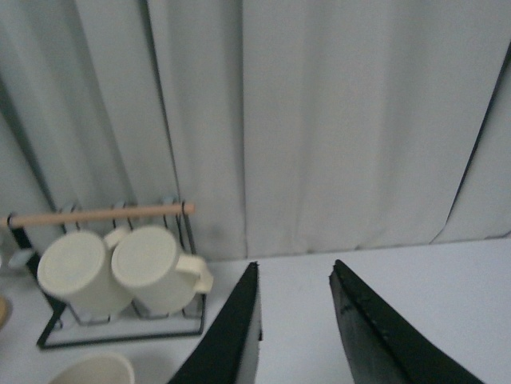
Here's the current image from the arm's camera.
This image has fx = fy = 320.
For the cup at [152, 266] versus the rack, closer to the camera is the cup.
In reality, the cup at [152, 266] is 7.4 cm wide.
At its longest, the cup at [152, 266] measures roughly 11.8 cm.
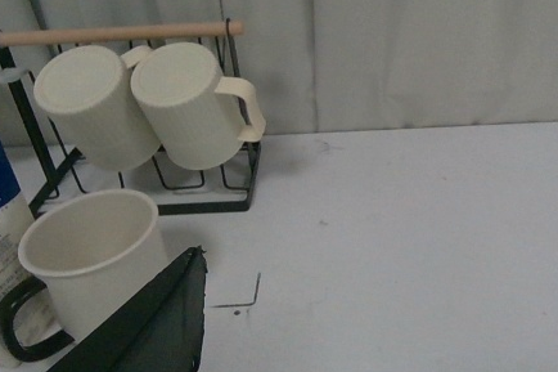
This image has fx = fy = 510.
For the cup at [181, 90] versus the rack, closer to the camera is the cup.
